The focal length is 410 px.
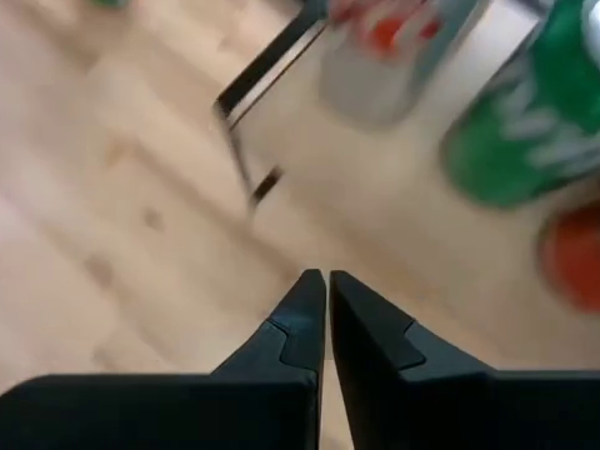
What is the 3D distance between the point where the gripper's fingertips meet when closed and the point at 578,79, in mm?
110

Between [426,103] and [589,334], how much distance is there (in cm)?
16.3

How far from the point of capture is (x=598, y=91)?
0.438ft

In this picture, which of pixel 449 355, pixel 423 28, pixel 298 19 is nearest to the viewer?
pixel 449 355

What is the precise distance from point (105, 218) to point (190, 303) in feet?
0.380

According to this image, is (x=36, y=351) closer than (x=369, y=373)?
No

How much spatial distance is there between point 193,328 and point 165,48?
0.944ft

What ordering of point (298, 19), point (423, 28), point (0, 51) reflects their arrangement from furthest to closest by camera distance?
point (0, 51) → point (298, 19) → point (423, 28)

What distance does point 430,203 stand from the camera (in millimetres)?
242

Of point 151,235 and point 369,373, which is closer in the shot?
point 369,373

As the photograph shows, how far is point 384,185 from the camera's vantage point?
24.4 cm

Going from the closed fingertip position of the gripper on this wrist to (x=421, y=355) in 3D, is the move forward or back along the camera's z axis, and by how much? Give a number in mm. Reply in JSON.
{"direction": "back", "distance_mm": 47}

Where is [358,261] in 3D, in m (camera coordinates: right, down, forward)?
(0.054, 0.034, 0.380)

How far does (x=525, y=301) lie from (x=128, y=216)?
0.332 metres

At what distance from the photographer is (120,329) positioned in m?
0.361

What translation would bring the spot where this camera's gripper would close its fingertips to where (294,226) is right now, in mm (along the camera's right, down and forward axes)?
(-15, -16, 276)

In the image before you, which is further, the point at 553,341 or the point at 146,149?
the point at 146,149

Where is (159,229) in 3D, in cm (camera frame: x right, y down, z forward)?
(-13.2, 0.4, 38.1)

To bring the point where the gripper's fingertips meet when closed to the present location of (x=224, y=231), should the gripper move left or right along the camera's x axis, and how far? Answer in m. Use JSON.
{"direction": "left", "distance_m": 0.081}

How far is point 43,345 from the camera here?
35.6 cm

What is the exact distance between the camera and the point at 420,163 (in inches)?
9.71

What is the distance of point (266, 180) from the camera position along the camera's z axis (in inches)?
15.52

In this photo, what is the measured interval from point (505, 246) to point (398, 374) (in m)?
0.208

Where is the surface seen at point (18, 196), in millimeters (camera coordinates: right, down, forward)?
(-271, -27, 384)

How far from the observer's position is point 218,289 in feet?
1.216

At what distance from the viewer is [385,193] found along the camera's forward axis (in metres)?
0.243

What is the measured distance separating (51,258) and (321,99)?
292mm
